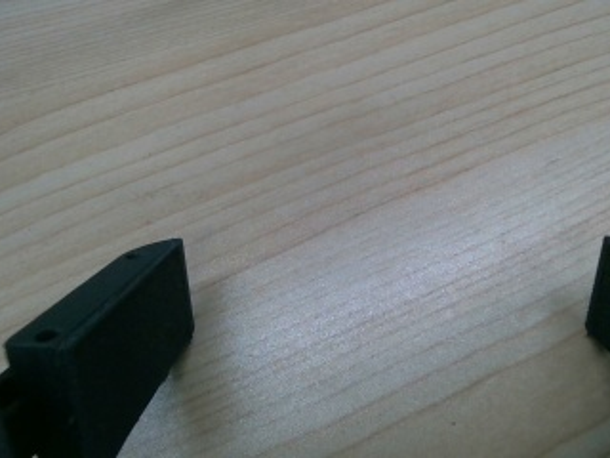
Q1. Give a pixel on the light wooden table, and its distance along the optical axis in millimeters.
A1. (340, 144), 156 millimetres

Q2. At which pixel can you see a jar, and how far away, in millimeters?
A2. This photo doesn't show any jar.

